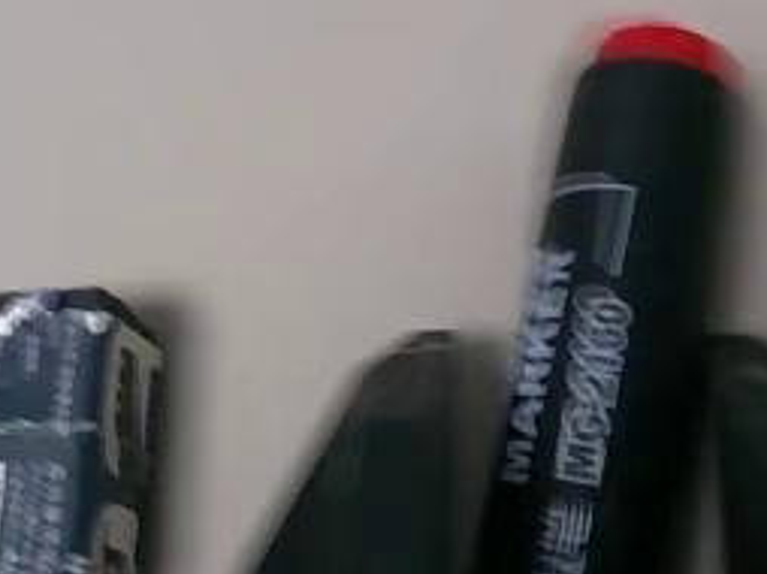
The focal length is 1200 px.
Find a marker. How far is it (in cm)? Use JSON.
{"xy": [605, 400], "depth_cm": 10.5}
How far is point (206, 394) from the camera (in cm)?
12.6
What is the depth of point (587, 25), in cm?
13.3
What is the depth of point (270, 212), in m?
0.131
